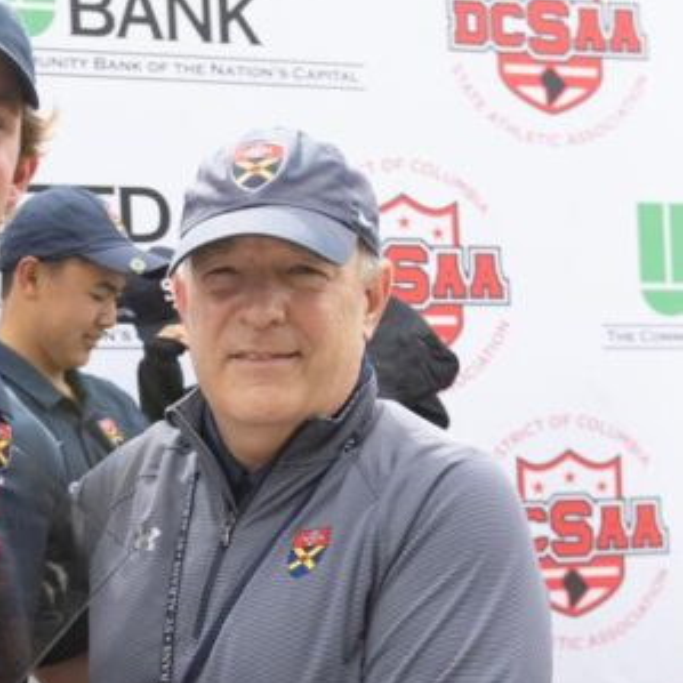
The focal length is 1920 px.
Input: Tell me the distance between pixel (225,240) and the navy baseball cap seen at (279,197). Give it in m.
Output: 0.06
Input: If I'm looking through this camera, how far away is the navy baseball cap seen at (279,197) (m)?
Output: 1.52
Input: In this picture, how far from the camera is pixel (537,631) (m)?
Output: 1.42
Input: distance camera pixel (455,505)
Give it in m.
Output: 1.44
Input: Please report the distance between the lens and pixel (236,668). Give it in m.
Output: 1.46
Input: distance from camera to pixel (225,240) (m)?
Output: 1.54
